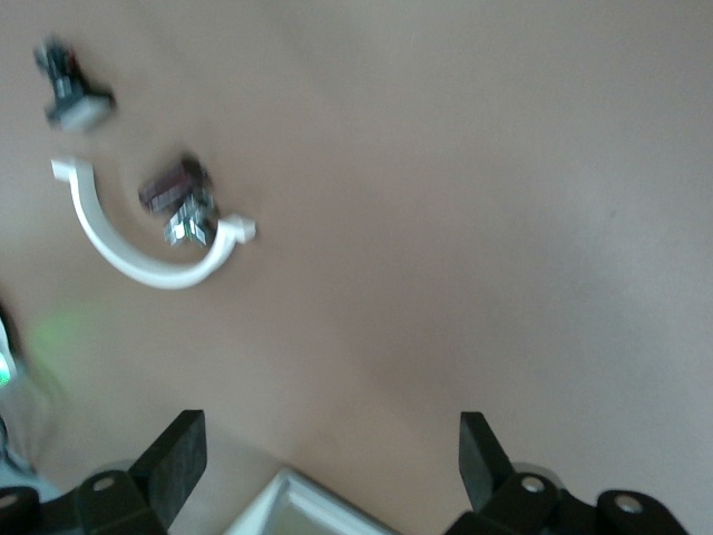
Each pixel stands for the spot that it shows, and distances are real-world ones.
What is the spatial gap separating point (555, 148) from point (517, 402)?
250 millimetres

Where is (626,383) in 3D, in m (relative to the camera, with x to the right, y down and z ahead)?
(0.248, 0.104, 0.399)

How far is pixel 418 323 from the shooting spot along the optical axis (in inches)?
16.41

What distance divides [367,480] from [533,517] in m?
0.484

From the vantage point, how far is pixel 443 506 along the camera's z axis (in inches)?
20.59

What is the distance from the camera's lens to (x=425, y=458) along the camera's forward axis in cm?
49.4

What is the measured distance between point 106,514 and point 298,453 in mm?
472

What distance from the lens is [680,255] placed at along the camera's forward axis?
0.340m

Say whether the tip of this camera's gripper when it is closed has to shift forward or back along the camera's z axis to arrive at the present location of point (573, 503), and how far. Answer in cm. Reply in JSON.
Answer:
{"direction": "back", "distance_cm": 5.9}

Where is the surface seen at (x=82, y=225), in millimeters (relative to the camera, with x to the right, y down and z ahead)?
(-270, -46, 418)

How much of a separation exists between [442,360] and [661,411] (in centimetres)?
20.9

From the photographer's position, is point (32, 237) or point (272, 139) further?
point (32, 237)

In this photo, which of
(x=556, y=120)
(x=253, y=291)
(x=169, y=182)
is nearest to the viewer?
(x=556, y=120)

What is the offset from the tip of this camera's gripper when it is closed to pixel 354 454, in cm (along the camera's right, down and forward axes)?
(0.4, 15.5, 35.0)

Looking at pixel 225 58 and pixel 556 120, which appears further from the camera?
pixel 225 58

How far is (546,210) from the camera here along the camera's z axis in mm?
346

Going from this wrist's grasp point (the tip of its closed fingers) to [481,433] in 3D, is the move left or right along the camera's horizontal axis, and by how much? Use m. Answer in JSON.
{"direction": "right", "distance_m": 0.047}

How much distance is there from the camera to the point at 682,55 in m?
0.285

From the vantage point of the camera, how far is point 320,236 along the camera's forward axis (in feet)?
1.304

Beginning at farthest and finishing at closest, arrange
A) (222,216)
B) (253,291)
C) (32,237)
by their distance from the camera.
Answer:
(32,237) > (253,291) > (222,216)

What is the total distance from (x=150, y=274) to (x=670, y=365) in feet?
1.627

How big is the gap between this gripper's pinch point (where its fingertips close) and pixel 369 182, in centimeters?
24.5

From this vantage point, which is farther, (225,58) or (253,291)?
(253,291)

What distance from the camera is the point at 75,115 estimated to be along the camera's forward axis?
36.8 cm

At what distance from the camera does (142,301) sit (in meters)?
0.477

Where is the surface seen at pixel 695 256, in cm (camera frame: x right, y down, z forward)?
(26.5, -1.2, 33.8)

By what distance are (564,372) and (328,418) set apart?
0.845 feet
